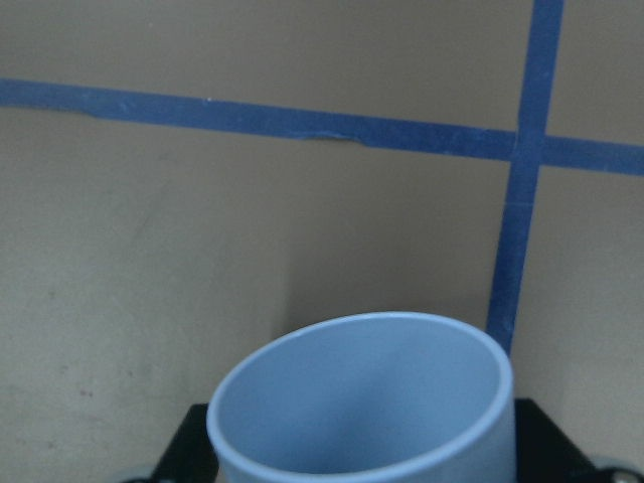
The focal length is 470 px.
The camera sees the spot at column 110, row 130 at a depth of 15.5 cm.
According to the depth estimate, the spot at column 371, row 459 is 15.3 cm from the camera.
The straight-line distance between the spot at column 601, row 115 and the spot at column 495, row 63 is 3.9 cm.
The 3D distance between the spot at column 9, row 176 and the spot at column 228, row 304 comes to 8.6 cm.
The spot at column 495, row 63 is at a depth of 15.1 cm.
